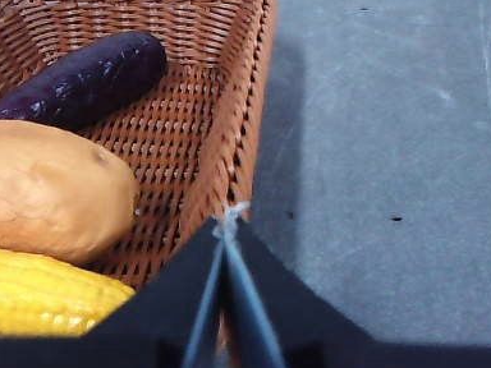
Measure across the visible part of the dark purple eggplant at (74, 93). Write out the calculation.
Physical span ≈ 3.9 cm
Edges: (56, 61), (90, 122)
Span in pixels = √((90 - 56)² + (122 - 61)²) = 70 px
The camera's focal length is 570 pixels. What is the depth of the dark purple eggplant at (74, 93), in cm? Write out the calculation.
Depth = focal length · physical span / span in pixels = 570 · 3.9 / 70 = 31.8 cm
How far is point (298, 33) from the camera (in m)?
0.443
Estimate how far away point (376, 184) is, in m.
0.309
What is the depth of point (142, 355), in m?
0.055
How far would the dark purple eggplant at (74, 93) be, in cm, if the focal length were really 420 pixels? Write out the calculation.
Depth = focal length · physical span / span in pixels = 420 · 3.9 / 70 = 23.4 cm
